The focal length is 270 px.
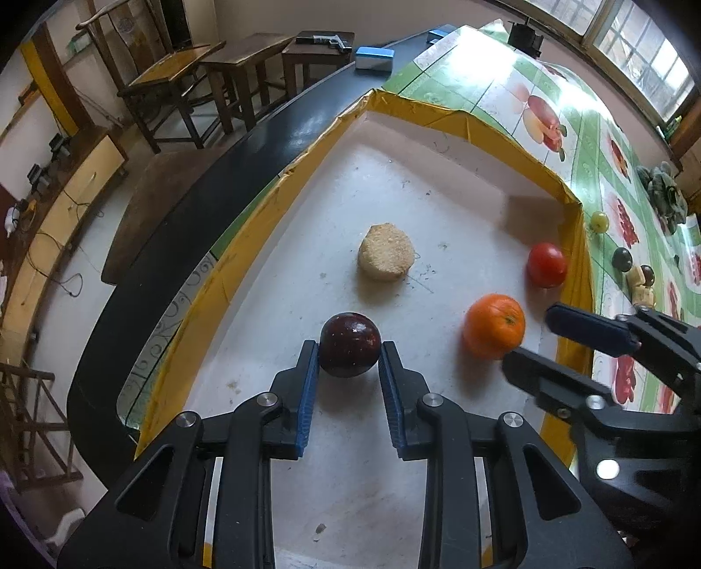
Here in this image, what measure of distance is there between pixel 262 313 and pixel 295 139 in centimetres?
13.5

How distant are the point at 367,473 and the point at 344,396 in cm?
4.5

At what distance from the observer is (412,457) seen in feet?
0.219

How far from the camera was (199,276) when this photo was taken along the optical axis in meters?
0.113

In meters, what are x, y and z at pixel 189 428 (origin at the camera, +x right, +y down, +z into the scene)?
(-0.046, 0.042, 0.061)

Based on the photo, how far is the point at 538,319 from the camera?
15.4 cm

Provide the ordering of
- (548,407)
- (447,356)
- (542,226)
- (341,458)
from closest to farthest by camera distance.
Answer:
(548,407) → (341,458) → (447,356) → (542,226)

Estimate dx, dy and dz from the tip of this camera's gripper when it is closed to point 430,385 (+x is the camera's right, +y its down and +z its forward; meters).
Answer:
(0.045, 0.019, 0.003)

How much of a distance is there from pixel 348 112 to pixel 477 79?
0.634ft

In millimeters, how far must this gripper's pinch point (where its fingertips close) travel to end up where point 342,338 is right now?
24

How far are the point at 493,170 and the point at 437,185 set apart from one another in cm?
5.2

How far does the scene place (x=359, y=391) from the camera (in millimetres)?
128

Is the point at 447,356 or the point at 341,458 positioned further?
the point at 447,356

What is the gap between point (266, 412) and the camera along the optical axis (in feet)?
0.238

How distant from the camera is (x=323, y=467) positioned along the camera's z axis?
114 mm

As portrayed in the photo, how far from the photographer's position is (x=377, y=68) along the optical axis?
223mm

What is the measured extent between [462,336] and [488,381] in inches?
1.32

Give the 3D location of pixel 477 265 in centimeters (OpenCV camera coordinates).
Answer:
(8.4, -1.3, 15.9)

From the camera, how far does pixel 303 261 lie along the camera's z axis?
14.3cm

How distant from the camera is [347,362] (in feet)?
0.363

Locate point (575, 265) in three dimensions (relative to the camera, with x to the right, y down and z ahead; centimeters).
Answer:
(16.0, -1.4, 13.9)

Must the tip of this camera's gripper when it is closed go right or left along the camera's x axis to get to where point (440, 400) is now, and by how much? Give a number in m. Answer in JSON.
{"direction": "right", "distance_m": 0.030}

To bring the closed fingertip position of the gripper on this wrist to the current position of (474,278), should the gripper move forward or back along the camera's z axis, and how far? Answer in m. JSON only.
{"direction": "forward", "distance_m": 0.026}

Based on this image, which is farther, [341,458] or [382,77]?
[382,77]

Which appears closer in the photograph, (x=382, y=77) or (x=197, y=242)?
(x=197, y=242)

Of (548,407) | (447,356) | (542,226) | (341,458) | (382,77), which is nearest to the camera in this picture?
(548,407)

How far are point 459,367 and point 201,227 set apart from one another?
0.179m
